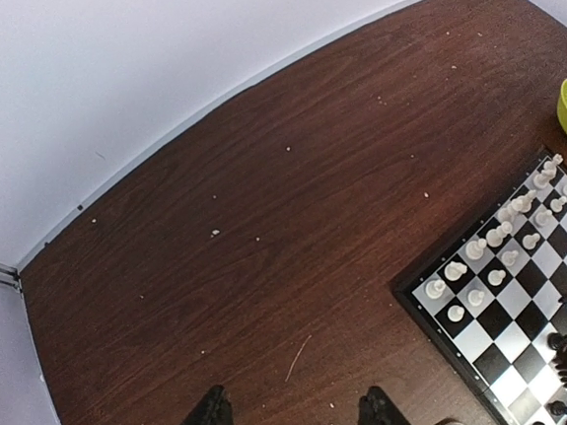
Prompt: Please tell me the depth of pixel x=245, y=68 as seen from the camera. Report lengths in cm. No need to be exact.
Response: 48

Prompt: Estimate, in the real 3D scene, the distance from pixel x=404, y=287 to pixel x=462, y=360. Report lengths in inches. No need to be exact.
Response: 4

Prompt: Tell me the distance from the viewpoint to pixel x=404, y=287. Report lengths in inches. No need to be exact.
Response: 12

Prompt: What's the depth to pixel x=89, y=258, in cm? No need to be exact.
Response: 43

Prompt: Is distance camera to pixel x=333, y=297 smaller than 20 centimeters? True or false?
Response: False.

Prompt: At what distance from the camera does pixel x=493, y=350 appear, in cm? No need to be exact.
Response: 26

